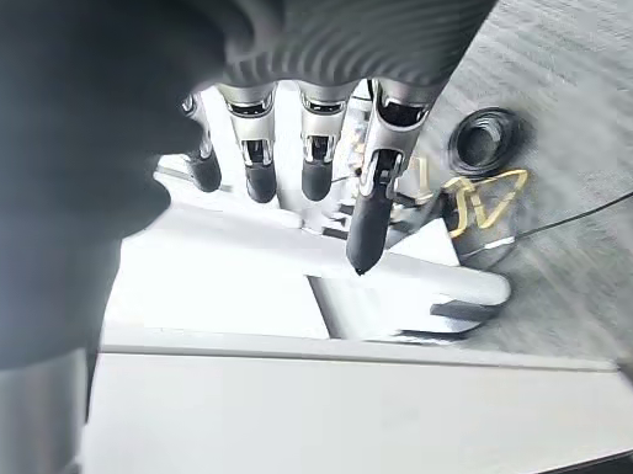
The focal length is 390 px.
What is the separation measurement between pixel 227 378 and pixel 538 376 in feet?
1.217

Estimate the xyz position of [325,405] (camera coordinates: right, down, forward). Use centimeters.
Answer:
(0.6, 11.4, 25.8)

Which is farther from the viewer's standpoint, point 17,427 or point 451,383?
point 451,383

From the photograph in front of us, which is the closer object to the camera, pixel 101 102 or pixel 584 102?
pixel 101 102

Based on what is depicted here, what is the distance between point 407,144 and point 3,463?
12.8 centimetres

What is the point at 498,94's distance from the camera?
910 mm

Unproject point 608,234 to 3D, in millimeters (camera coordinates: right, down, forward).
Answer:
(480, -3, 689)

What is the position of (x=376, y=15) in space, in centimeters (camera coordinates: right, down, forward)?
(1.0, -3.6, 6.6)

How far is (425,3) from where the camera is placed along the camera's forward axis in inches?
2.55

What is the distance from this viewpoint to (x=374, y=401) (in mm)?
283

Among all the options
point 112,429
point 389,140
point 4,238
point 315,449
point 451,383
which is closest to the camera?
point 4,238

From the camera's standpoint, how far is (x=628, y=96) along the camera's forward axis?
720mm

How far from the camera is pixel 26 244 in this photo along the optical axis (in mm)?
48

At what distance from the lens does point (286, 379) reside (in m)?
0.255

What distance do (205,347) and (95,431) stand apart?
0.253 ft

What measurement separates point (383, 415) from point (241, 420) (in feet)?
0.360

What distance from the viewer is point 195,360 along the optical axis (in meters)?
0.227

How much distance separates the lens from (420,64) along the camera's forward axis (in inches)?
3.07

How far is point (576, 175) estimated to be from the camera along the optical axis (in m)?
0.756

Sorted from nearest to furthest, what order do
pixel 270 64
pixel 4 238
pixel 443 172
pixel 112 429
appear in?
pixel 4 238 → pixel 270 64 → pixel 112 429 → pixel 443 172

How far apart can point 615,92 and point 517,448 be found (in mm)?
691

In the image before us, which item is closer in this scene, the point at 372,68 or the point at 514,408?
the point at 372,68

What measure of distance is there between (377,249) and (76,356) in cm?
12.2
